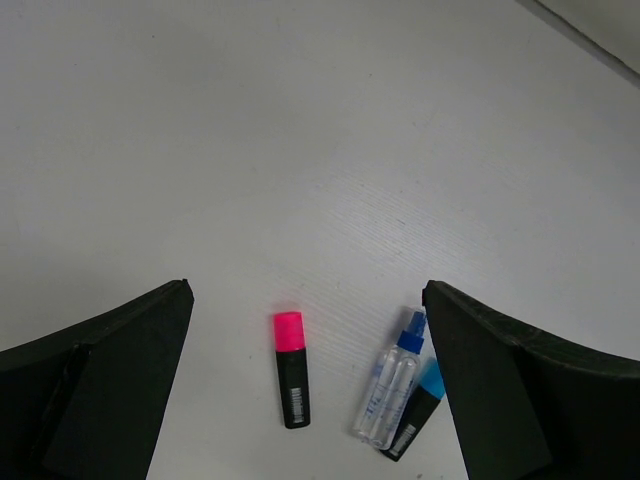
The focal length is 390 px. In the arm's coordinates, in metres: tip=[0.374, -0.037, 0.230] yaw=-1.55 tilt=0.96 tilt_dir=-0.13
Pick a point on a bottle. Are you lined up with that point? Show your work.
Bottle: at (378, 415)
Going straight down, the gripper lands at: (269, 276)
Error right in the picture ≈ 0.098 m
Error up in the picture ≈ -0.129 m
Picture right, in the arm's axes = (cos(yaw), sin(yaw)) = (cos(-1.55), sin(-1.55)) = (0.021, -1.000)
Picture up, in the arm's axes = (-sin(yaw), cos(yaw)) = (1.000, 0.021)
Move = error right × picture right + error up × picture up = 0.098 × (0.021, -1.000) + (-0.129) × (1.000, 0.021) = (-0.127, -0.101) m
Goal = tip + move = (0.374, -0.037) + (-0.127, -0.101) = (0.247, -0.138) m
Length of the move = √((-0.127)² + (-0.101)²) = 0.162 m
Lined up (within 0.02 m)? 0.162 ≥ 0.02, so no
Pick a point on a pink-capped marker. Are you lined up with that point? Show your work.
Pink-capped marker: at (287, 324)
Going straight down, the gripper lands at: (269, 276)
Error right in the picture ≈ 0.015 m
Error up in the picture ≈ -0.042 m
Picture right, in the arm's axes = (cos(yaw), sin(yaw)) = (cos(-1.55), sin(-1.55)) = (0.021, -1.000)
Picture up, in the arm's axes = (-sin(yaw), cos(yaw)) = (1.000, 0.021)
Move = error right × picture right + error up × picture up = 0.015 × (0.021, -1.000) + (-0.042) × (1.000, 0.021) = (-0.042, -0.016) m
Goal = tip + move = (0.374, -0.037) + (-0.042, -0.016) = (0.332, -0.053) m
Length of the move = √((-0.042)² + (-0.016)²) = 0.045 m
Lined up (within 0.02 m)? 0.045 ≥ 0.02, so no
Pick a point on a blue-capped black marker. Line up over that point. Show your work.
Blue-capped black marker: at (427, 395)
Going straight down, the gripper lands at: (269, 276)
Error right in the picture ≈ 0.151 m
Error up in the picture ≈ -0.116 m
Picture right, in the arm's axes = (cos(yaw), sin(yaw)) = (cos(-1.55), sin(-1.55)) = (0.021, -1.000)
Picture up, in the arm's axes = (-sin(yaw), cos(yaw)) = (1.000, 0.021)
Move = error right × picture right + error up × picture up = 0.151 × (0.021, -1.000) + (-0.116) × (1.000, 0.021) = (-0.113, -0.153) m
Goal = tip + move = (0.374, -0.037) + (-0.113, -0.153) = (0.261, -0.190) m
Length of the move = √((-0.113)² + (-0.153)²) = 0.190 m
Lined up to begin with (within 0.02 m)? 0.190 ≥ 0.02, so no
